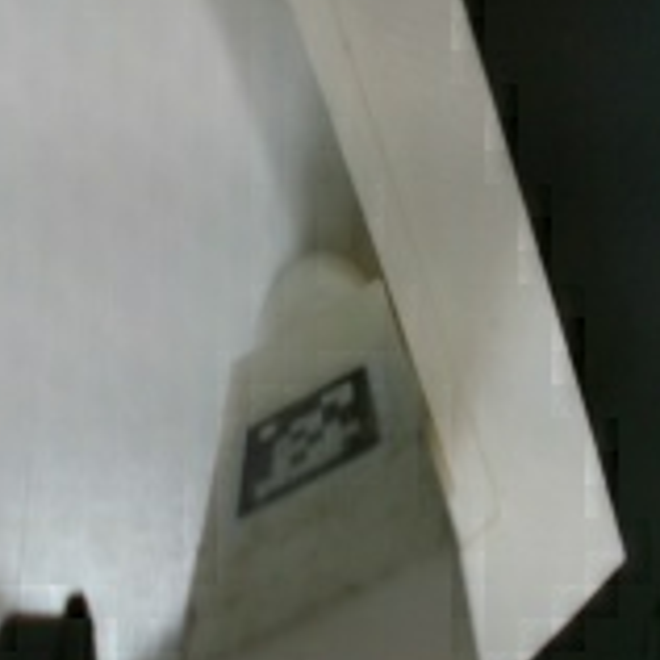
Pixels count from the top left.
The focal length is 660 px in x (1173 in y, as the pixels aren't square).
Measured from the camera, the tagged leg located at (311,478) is 9 centimetres away.
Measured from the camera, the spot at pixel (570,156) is 15 centimetres away.
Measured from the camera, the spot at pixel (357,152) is 12 centimetres away.
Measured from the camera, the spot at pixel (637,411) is 17 centimetres away.
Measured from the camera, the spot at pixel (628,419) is 17 centimetres away.
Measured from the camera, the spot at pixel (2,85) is 14 centimetres away.
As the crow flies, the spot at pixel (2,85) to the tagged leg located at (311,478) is 10 centimetres.
